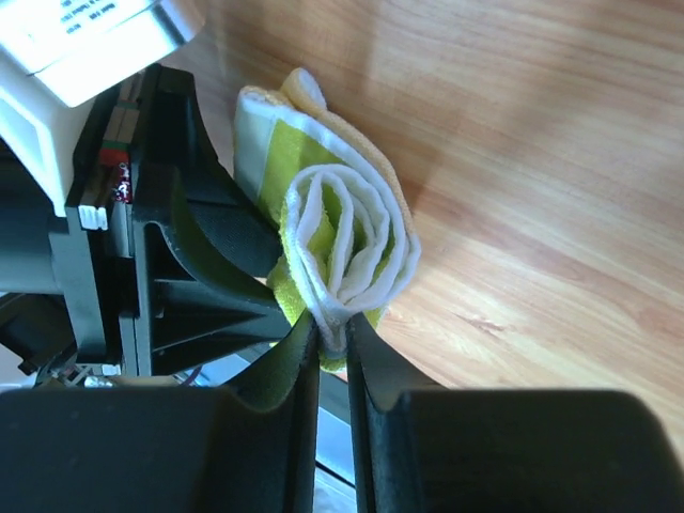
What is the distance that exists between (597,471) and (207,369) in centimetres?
73.0

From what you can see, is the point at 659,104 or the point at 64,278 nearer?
the point at 659,104

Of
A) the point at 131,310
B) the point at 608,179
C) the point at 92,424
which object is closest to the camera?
the point at 92,424

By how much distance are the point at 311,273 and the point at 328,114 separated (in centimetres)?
6.0

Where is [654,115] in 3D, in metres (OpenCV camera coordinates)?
(0.079, -0.034, 0.101)

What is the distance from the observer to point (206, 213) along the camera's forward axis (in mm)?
180

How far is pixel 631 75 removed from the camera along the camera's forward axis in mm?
98

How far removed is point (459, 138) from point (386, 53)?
3.5cm

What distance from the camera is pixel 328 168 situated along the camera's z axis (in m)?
0.143

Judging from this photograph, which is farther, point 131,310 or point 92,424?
point 131,310

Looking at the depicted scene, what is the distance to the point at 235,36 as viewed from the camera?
0.152 m

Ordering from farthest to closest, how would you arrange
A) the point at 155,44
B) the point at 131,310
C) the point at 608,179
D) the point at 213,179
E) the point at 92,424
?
the point at 213,179 > the point at 131,310 > the point at 608,179 > the point at 155,44 > the point at 92,424

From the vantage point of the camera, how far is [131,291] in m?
0.144

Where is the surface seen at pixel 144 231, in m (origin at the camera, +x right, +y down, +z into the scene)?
(-0.053, -0.006, 0.114)

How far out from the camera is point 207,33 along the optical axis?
158 mm

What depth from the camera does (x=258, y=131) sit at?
0.155 meters

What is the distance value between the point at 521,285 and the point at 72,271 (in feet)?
0.541

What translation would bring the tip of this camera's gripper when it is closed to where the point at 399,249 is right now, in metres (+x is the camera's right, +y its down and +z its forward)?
(0.023, -0.022, 0.001)

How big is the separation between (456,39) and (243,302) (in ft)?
0.402

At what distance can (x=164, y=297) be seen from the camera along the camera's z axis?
0.160 m

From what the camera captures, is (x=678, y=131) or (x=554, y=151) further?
(x=554, y=151)

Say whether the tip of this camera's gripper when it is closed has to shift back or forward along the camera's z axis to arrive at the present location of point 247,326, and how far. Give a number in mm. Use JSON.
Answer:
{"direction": "forward", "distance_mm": 39}

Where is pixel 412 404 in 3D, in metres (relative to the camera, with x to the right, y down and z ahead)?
(0.006, 0.013, 0.035)

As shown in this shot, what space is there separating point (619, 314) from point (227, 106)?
18.2 centimetres

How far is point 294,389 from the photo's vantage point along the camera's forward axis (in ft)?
0.242

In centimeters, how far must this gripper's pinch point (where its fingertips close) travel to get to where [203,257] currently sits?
4.9

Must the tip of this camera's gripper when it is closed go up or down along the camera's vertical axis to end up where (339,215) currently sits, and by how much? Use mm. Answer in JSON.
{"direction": "up", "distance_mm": 34}
